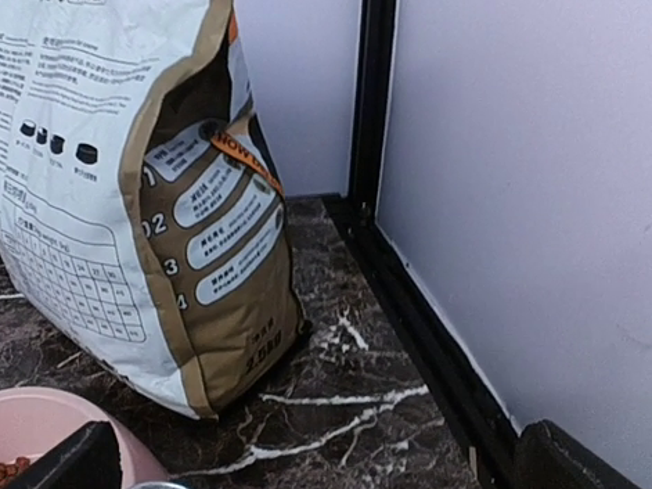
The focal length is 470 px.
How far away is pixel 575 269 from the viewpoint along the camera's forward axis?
27.1 centimetres

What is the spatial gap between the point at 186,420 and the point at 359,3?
1.477 ft

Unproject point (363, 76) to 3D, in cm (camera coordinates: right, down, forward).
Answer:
(4.3, -18.9, 51.3)

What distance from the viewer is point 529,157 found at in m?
0.304

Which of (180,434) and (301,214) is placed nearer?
(180,434)

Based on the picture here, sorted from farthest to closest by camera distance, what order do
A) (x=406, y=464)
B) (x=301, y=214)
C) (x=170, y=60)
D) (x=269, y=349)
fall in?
(x=301, y=214)
(x=269, y=349)
(x=406, y=464)
(x=170, y=60)

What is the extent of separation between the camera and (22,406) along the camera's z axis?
22.7 cm

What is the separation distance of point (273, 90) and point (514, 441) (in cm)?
42.4

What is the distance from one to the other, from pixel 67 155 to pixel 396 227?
40.7 centimetres

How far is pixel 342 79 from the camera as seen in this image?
526 millimetres

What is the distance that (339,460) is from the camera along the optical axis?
0.270 metres

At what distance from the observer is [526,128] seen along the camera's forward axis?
0.303 meters

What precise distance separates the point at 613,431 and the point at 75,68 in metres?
0.364

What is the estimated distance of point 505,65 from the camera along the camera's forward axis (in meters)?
0.313

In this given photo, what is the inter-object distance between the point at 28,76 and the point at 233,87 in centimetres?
13.2

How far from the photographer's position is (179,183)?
199 millimetres

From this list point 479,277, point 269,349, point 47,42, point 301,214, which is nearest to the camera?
point 47,42

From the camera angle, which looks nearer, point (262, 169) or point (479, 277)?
point (262, 169)

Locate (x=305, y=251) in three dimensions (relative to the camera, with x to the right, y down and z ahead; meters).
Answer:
(-0.020, 0.007, 0.459)

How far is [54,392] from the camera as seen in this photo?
23.3 cm

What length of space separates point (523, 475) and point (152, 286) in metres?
0.174

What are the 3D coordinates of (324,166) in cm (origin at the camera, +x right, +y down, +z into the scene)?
(-0.2, -9.5, 57.9)

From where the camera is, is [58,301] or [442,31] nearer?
[58,301]
